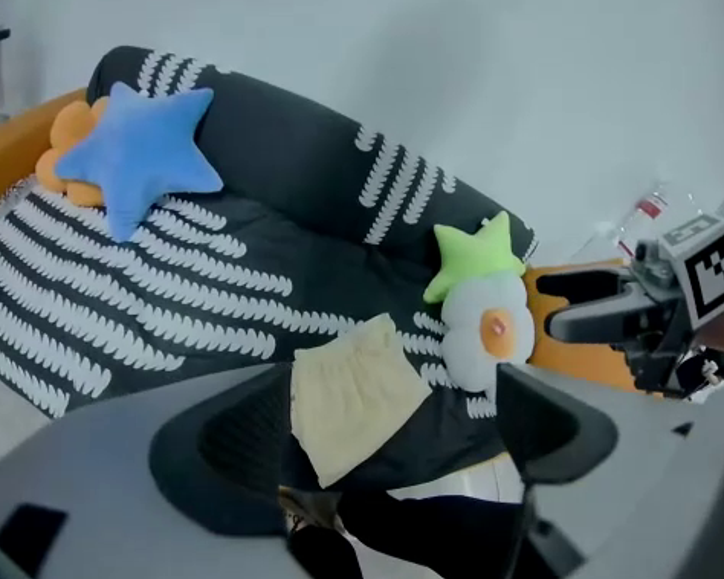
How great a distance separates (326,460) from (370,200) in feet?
1.80

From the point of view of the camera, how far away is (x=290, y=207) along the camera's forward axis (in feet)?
1.84

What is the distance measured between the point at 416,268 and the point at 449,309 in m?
0.18

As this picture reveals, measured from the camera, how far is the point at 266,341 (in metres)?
0.38

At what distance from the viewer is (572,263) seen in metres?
0.84

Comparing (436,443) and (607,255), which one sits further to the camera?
(607,255)

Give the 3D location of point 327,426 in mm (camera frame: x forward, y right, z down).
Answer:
(310, -51, 194)

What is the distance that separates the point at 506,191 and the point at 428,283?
16.24 inches

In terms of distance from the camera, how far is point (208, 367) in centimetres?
30.3

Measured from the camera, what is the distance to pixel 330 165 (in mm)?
512

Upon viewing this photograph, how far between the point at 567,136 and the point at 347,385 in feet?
2.94

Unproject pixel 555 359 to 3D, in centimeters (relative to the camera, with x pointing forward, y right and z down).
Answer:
(49.0, 50.7, 20.8)

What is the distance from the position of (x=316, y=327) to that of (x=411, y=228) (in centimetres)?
38.1

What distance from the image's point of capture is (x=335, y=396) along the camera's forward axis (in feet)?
1.11

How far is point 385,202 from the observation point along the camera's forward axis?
0.58 m

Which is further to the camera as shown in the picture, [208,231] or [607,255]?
[607,255]

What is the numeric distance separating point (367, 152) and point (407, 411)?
56.3 cm

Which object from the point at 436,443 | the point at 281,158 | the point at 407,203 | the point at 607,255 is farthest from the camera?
the point at 607,255

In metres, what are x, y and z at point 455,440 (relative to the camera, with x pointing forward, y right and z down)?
(0.403, 0.176, 0.308)

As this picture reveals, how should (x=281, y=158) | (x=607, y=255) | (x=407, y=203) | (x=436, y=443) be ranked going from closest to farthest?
(x=436, y=443), (x=281, y=158), (x=407, y=203), (x=607, y=255)

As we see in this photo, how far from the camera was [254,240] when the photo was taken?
1.619ft

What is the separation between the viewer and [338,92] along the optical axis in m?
0.43

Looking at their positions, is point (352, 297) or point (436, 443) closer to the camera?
point (436, 443)
